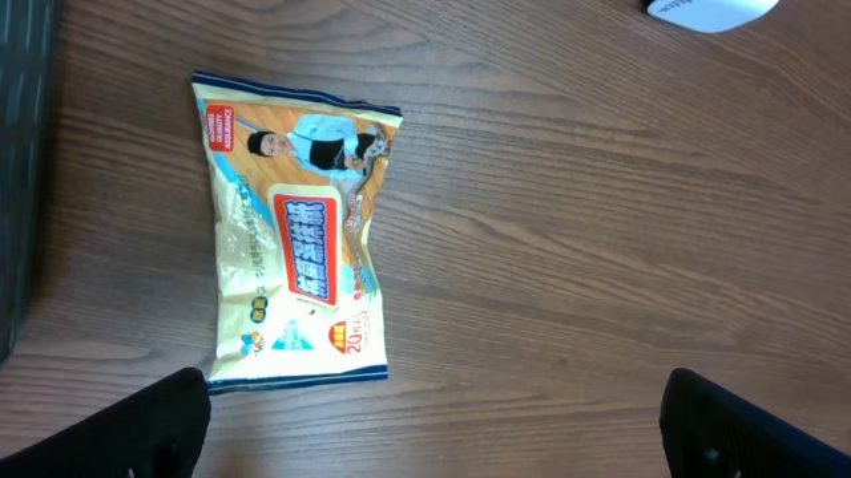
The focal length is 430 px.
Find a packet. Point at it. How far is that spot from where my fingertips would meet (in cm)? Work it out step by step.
Where the fingertips would meet: pixel (422, 392), depth ≈ 9.5 cm
Packet: pixel (297, 144), depth ≈ 27.9 cm
Forward = object depth − fingertip depth = 27.9 − 9.5 = 18.4 cm
Right of the fingertips ≈ -8.3 cm
Down from the fingertips ≈ -9.6 cm
Distance = √(forward² + right² + down²) = √(18.4² + (-8.3)² + (-9.6)²) = 22.4 cm
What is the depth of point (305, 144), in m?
0.279
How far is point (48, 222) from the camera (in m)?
0.286
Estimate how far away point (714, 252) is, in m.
0.472
